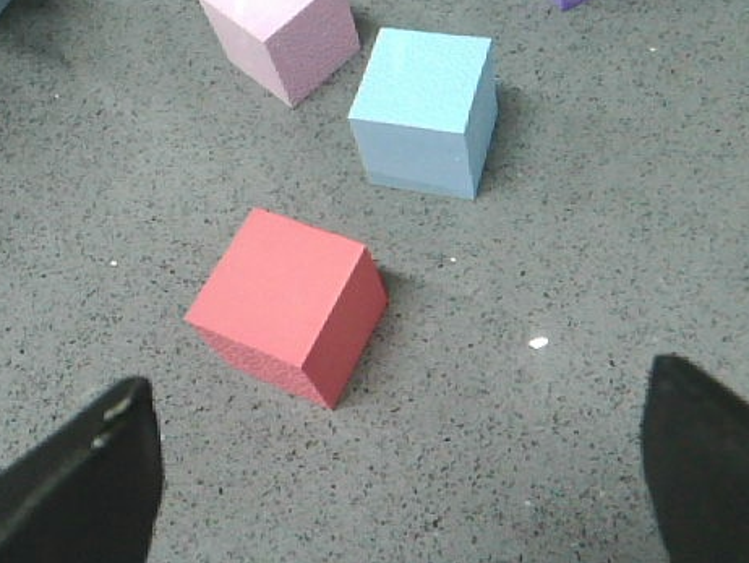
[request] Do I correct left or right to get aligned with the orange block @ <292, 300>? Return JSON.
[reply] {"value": "left"}
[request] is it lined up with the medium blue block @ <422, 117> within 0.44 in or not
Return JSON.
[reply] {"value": false}
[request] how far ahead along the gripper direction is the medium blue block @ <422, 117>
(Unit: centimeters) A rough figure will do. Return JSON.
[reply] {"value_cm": 28}
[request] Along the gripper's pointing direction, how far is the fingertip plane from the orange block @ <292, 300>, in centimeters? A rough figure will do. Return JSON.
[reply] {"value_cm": 21}
